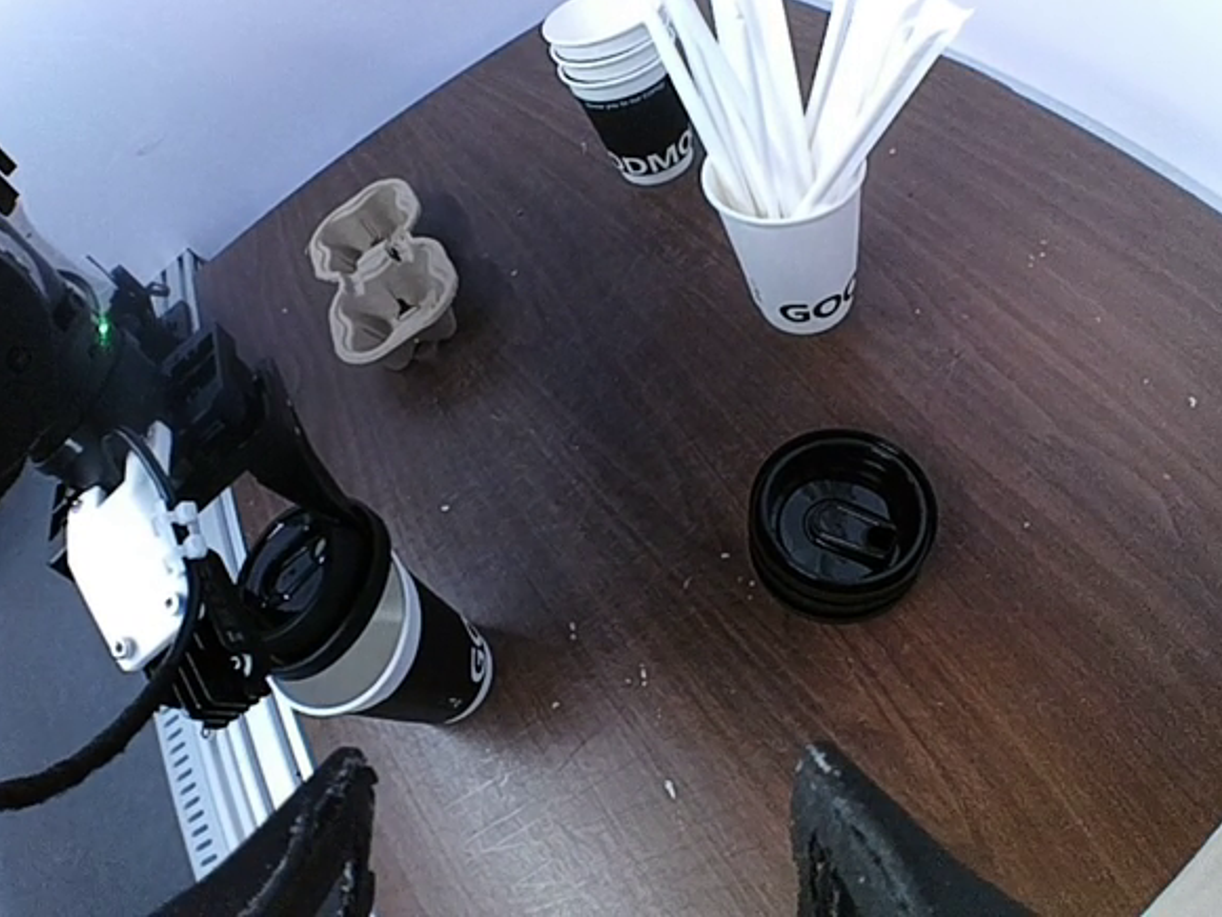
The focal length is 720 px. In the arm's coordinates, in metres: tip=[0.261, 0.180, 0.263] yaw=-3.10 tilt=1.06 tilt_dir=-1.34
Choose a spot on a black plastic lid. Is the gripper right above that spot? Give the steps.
Black plastic lid: pixel (844, 505)
Spot straight below the gripper: (762, 820)
Gap right in the image ≈ 0.060 m
Gap up in the image ≈ 0.140 m
Image right, in the arm's axes = (cos(yaw), sin(yaw)) = (cos(-3.10), sin(-3.10)) = (-0.999, -0.042)
Image up, in the arm's axes = (-sin(yaw), cos(yaw)) = (0.042, -0.999)
Move = gap right × image right + gap up × image up = 0.060 × (-0.999, -0.042) + 0.140 × (0.042, -0.999) = (-0.054, -0.142) m
Goal = tip + move = (0.261, 0.180) + (-0.054, -0.142) = (0.207, 0.038) m
Length of the move = √((-0.054)² + (-0.142)²) = 0.152 m
Lined up (within 0.02 m)? 0.152 ≥ 0.02, so no
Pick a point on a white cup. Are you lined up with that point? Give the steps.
White cup: pixel (798, 263)
Spot straight below the gripper: (762, 820)
Gap right in the image ≈ 0.065 m
Gap up in the image ≈ 0.260 m
Image right, in the arm's axes = (cos(yaw), sin(yaw)) = (cos(-3.10), sin(-3.10)) = (-0.999, -0.042)
Image up, in the arm's axes = (-sin(yaw), cos(yaw)) = (0.042, -0.999)
Move = gap right × image right + gap up × image up = 0.065 × (-0.999, -0.042) + 0.260 × (0.042, -0.999) = (-0.054, -0.262) m
Goal = tip + move = (0.261, 0.180) + (-0.054, -0.262) = (0.207, -0.082) m
Length of the move = √((-0.054)² + (-0.262)²) = 0.268 m
Lined up (within 0.02 m)? 0.268 ≥ 0.02, so no
